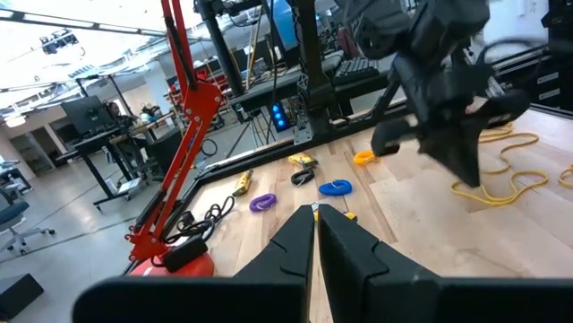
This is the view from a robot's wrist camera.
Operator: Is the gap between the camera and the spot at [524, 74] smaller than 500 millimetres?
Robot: No
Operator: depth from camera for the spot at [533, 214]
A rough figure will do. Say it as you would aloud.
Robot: Three hundred two millimetres
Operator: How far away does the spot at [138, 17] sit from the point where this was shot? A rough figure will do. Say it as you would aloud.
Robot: Four thousand eight hundred seventy-eight millimetres
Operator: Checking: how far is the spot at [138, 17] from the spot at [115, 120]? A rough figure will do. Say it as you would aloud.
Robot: One thousand eight hundred eighty-five millimetres
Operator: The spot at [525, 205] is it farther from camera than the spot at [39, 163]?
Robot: No
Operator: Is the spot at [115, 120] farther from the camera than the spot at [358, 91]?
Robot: Yes
